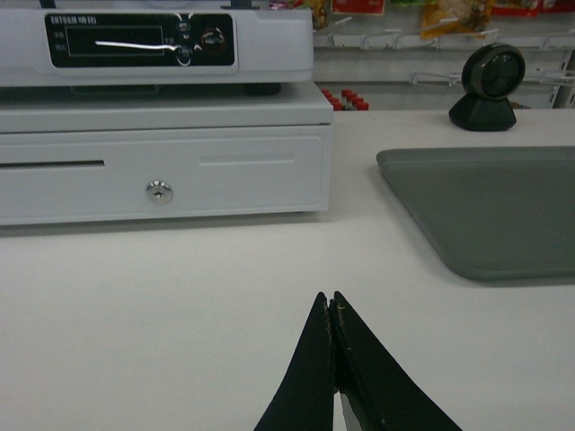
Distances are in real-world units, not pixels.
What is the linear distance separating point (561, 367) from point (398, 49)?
1.146 metres

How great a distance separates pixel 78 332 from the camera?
9.20 inches

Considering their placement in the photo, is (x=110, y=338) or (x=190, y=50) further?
(x=190, y=50)

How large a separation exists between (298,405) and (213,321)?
0.192 meters

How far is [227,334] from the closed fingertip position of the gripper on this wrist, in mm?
151

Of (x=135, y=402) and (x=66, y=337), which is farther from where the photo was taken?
(x=66, y=337)

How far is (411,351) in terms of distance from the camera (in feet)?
0.725

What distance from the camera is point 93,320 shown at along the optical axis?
9.57 inches

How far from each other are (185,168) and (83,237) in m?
0.119

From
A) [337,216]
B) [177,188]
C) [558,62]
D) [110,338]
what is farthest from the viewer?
[558,62]

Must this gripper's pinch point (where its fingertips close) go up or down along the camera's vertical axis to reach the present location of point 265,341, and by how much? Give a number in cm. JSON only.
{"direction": "down", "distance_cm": 5.4}

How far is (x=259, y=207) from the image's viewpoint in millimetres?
336

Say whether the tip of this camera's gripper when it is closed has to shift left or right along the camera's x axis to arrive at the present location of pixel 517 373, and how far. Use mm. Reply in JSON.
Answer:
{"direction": "right", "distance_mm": 122}

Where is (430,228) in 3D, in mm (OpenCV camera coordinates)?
(126, 7, 331)

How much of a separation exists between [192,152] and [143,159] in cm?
4.1

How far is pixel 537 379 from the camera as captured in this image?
0.203 m

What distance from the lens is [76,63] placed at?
26.6 cm

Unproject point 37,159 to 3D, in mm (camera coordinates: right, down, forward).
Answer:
(-208, -50, 293)

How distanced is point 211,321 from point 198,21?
217mm

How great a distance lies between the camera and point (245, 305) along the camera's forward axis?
0.256m

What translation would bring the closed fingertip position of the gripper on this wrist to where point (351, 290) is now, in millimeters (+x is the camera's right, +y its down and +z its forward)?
(35, 30, 169)

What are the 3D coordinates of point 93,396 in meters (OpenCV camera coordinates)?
(-0.108, 0.096, 0.195)

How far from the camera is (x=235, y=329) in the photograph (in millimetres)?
237

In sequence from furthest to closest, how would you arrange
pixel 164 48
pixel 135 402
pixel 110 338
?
pixel 164 48 → pixel 110 338 → pixel 135 402

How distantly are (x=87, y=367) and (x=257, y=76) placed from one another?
0.234 metres

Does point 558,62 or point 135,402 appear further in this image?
point 558,62

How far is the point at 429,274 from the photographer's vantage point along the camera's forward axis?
0.937ft
